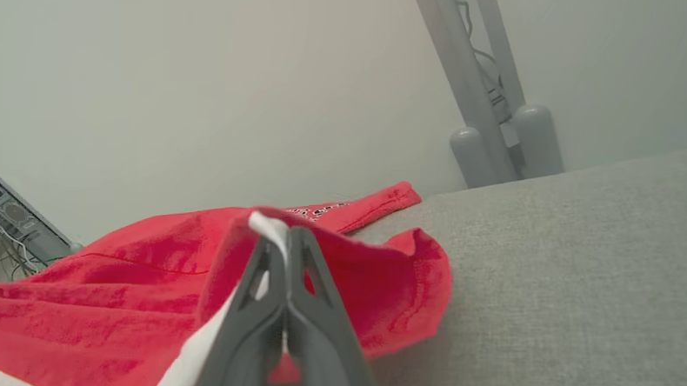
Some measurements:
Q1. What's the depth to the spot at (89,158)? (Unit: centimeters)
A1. About 79.6 centimeters.

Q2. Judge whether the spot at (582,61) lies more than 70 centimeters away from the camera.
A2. No.

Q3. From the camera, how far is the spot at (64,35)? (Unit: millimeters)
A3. About 608 millimeters.

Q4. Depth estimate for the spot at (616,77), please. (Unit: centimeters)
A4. About 51.1 centimeters.

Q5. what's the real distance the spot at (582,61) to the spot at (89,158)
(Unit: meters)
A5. About 0.826 meters.

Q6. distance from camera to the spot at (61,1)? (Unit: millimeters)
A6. About 568 millimeters.

